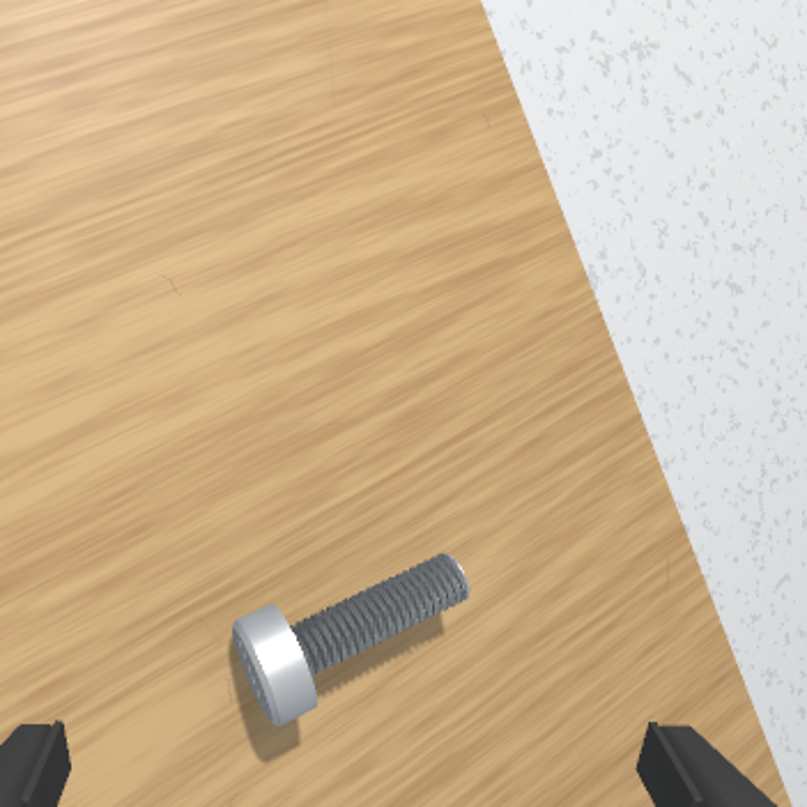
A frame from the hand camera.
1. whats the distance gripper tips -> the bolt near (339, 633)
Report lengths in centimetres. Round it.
6 centimetres
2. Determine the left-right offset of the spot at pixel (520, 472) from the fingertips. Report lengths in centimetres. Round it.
6 centimetres right
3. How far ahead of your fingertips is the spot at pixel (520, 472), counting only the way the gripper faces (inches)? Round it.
5 inches
